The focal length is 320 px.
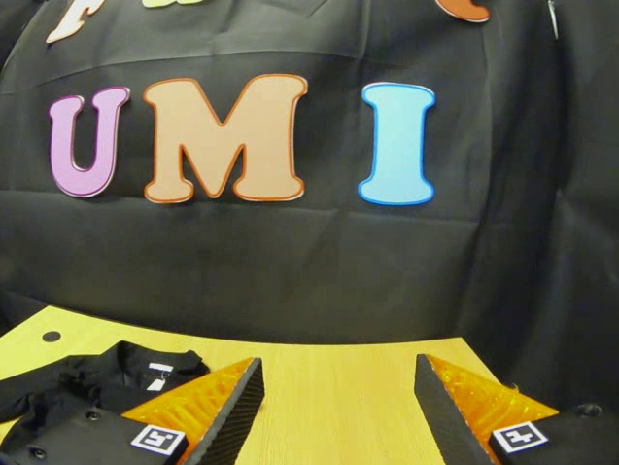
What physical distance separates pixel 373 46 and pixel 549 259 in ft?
2.761

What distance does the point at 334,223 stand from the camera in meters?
0.686

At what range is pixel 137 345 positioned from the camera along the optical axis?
599 millimetres

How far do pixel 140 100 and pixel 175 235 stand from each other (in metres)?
0.387

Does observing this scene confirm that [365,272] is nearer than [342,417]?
No

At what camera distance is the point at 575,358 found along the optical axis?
63.2cm

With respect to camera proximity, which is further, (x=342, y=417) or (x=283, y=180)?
(x=283, y=180)

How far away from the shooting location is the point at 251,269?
0.696m

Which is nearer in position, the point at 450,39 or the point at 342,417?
the point at 342,417

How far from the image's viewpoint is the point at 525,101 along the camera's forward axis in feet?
2.204

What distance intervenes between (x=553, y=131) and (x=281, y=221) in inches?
33.07

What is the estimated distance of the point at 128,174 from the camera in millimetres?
661

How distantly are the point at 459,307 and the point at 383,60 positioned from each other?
727 mm

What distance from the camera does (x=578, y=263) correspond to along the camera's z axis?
691mm

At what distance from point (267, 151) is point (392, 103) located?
29.9 cm

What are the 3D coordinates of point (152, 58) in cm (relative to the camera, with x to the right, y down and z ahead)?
(-40.9, -50.4, 63.1)

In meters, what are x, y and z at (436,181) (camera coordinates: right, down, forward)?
(0.287, -0.135, 0.679)

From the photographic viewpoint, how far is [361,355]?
673 millimetres

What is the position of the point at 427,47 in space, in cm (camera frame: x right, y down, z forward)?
(27.9, -52.9, 63.6)

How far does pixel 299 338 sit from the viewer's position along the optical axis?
72.7cm

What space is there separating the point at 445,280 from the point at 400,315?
0.481 feet
